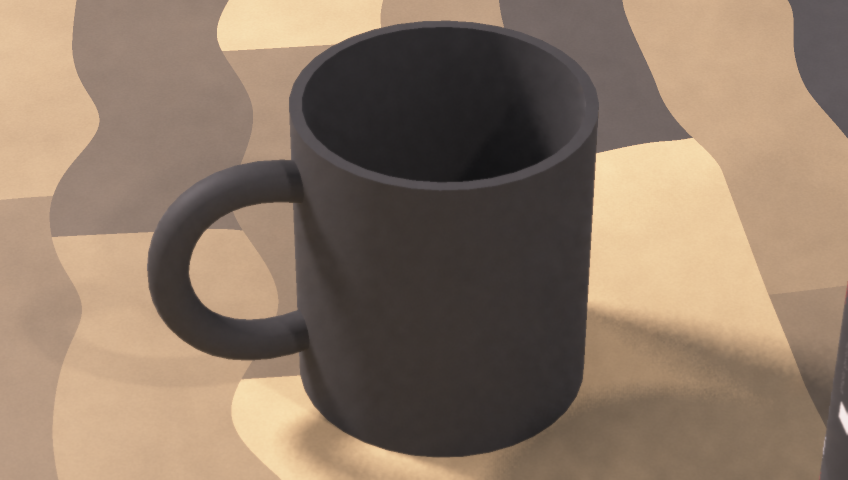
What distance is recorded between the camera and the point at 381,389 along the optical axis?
0.530m

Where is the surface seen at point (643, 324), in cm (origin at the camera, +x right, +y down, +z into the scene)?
(5.7, 2.2, 58.0)

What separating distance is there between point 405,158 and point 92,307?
0.092 meters

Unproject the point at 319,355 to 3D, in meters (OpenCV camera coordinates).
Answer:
(-0.025, 0.028, 0.541)

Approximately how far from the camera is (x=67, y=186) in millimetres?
630

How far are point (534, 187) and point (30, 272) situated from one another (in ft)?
0.538

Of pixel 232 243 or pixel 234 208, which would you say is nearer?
pixel 234 208

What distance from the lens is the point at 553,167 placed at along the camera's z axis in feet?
1.641

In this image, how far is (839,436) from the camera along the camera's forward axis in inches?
16.93

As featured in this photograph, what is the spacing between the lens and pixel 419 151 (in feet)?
1.866

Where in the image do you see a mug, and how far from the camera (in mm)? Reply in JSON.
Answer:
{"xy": [418, 264], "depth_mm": 505}

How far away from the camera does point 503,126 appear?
22.06 inches

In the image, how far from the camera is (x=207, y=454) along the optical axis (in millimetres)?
540

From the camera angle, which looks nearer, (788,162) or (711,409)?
(711,409)

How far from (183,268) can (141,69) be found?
0.172m

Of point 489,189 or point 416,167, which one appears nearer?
point 489,189

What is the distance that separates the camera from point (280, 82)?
673mm

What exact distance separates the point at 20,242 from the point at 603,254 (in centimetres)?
15.8
